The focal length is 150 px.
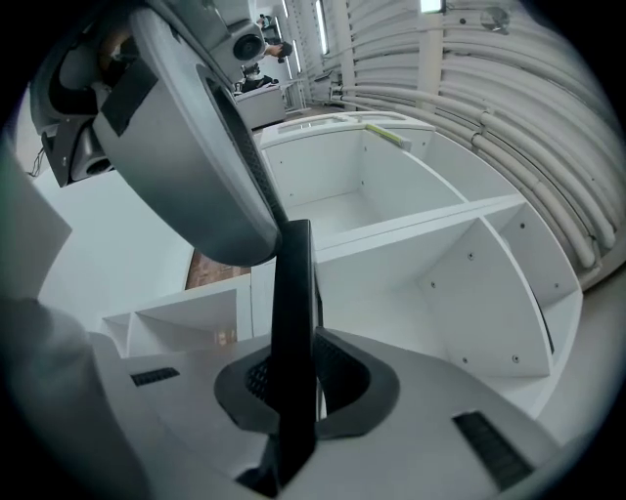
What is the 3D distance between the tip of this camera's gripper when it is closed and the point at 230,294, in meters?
0.10

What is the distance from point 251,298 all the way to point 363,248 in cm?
12.0

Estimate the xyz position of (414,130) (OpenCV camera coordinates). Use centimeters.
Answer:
(36.1, -43.8, 37.9)

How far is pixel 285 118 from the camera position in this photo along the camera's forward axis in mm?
2022

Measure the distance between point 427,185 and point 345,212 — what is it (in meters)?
0.30

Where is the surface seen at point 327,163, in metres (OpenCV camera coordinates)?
(0.045, -0.298, 0.453)

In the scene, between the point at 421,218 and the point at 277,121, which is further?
the point at 277,121

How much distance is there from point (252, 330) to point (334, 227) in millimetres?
414

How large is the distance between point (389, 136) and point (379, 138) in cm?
3.7

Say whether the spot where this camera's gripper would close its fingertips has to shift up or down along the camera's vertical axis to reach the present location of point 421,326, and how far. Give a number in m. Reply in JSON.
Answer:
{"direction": "down", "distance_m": 0.122}

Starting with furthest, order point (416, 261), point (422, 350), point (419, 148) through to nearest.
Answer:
point (419, 148), point (422, 350), point (416, 261)

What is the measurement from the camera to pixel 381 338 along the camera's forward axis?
0.941ft

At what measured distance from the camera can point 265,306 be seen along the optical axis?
129 mm

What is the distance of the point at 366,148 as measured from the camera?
39.6 centimetres

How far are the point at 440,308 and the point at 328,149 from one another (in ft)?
1.74

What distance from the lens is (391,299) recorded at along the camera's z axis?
326 millimetres

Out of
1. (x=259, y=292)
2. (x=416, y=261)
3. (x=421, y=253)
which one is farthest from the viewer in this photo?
(x=416, y=261)

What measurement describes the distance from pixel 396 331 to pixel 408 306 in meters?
0.07

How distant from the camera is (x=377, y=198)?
0.45 meters

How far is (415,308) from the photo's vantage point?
0.30 meters

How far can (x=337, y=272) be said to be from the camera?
0.17 meters

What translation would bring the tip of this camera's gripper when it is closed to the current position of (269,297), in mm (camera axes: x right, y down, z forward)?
(-35, -10, 27)

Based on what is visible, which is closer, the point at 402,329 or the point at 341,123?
the point at 402,329

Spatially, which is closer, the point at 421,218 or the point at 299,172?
the point at 421,218

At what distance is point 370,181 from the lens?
448 mm

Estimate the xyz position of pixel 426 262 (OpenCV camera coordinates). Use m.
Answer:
(0.201, 0.018, 0.225)

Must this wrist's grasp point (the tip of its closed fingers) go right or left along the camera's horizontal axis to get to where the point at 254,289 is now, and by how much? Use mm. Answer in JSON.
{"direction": "left", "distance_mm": 52}
